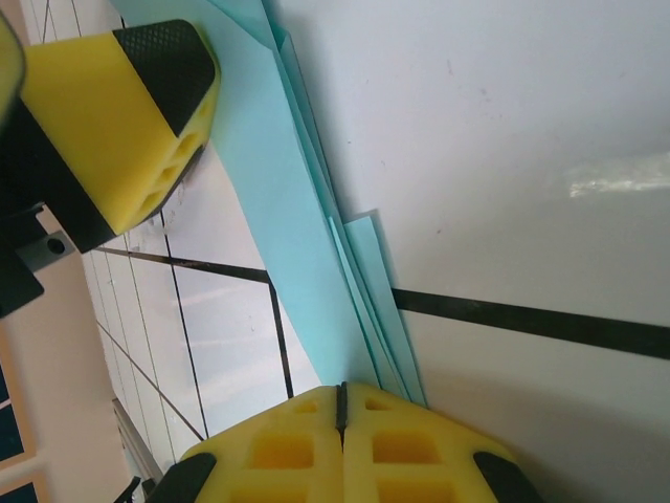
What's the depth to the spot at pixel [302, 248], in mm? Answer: 99 millimeters from the camera.
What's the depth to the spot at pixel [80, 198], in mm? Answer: 118 millimeters from the camera.
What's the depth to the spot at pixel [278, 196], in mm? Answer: 102 millimeters from the camera.
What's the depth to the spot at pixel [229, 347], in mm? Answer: 159 millimeters from the camera.
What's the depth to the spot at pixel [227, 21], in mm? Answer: 96 millimeters from the camera.
